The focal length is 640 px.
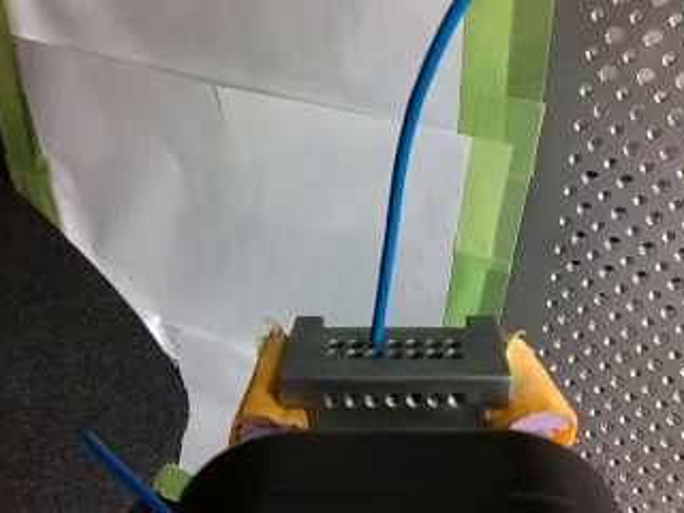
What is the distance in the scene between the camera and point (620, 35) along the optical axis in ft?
1.130

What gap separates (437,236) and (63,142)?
33.6 cm

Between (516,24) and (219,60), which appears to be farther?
(219,60)

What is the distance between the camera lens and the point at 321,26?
420 millimetres

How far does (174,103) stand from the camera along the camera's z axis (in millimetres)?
500

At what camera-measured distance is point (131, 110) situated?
521mm

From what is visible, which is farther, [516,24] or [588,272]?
[588,272]

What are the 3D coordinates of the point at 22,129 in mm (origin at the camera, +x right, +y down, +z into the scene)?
(-275, -109, 580)

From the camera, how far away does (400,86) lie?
1.349 feet

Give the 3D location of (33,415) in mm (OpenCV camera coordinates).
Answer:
(-251, 130, 541)

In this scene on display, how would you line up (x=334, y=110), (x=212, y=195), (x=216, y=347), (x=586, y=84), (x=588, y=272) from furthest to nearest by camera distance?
(x=216, y=347), (x=212, y=195), (x=334, y=110), (x=588, y=272), (x=586, y=84)

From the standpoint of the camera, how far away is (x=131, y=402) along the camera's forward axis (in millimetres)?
625

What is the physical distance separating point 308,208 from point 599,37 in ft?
0.761

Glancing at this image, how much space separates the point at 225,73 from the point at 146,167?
117 millimetres

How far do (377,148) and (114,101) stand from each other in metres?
0.226

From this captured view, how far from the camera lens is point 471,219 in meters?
0.425

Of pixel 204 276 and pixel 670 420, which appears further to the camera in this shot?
pixel 204 276

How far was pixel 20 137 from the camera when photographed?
0.586m

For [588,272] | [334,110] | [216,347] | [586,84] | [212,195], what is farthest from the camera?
[216,347]

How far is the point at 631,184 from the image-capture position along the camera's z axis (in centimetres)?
37.3

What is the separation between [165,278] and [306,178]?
0.668 feet

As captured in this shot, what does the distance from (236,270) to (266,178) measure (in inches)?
4.02

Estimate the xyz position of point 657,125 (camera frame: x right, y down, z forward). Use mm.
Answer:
(177, -74, 354)
